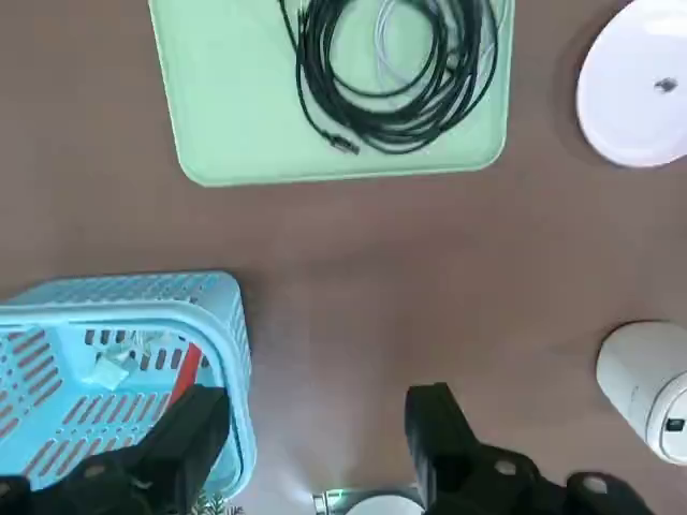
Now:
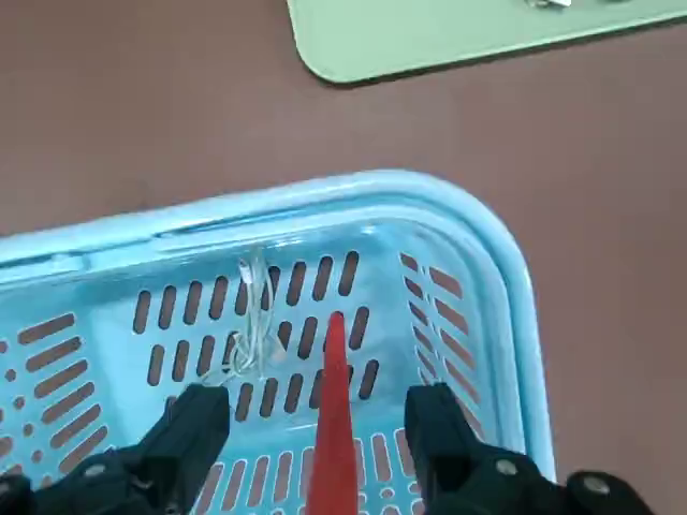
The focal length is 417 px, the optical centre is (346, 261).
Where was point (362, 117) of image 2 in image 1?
[221, 205]
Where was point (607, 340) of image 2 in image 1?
[371, 351]
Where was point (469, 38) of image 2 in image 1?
[292, 164]
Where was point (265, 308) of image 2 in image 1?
hidden
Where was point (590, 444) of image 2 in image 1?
[358, 407]
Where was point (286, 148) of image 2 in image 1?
[172, 217]
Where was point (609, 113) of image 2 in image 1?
[381, 220]
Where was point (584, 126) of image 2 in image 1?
[365, 226]
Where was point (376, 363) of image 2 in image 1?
hidden
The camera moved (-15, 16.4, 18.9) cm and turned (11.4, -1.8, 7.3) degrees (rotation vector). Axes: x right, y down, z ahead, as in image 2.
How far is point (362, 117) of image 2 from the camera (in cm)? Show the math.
In image 1: (221, 205)
Lens distortion: small
Corrected for the turn = (221, 205) rotated by (-11.4, 1.8, -7.3) degrees = (235, 304)
Shift in y = 304 - 117 = 187 px
Pixels from centre = 304 - 261 = 43 px
Depth = (focal length × move down - pixels from centre × move ahead) / shift = (417 × 16.4 - 43 × 18.9) / 187 = (6838.8 - 812.7) / 187 = 6026.1 / 187 = 32.2 cm
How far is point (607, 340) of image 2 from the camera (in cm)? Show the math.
In image 1: (371, 351)
Lens distortion: small
Corrected for the turn = (371, 351) rotated by (-11.4, 1.8, -7.3) degrees = (404, 438)
Shift in x = 404 - 607 = -203 px
Pixels from centre = 404 - 346 = 58 px
Depth = (focal length × move right - pixels from centre × move ahead) / shift = (417 × (-15) - 58 × 18.9) / (-203) = (-6255 - 1096.2) / (-203) = -7351.2 / (-203) = 36.2 cm
